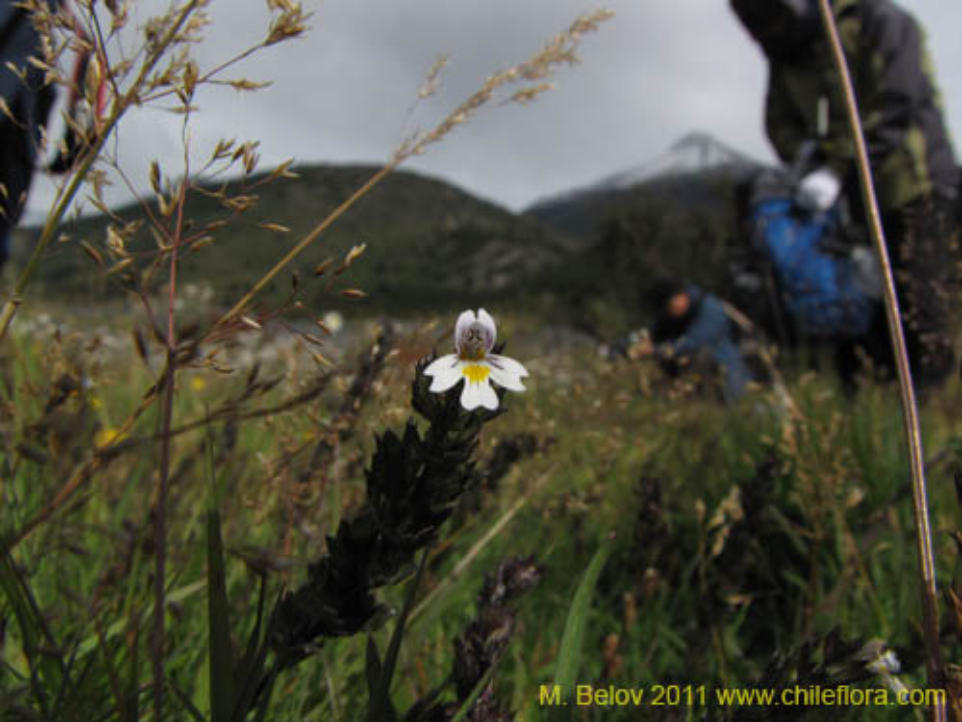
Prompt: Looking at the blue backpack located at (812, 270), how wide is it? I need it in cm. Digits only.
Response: 32.1

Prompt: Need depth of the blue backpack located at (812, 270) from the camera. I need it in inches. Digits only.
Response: 107.3

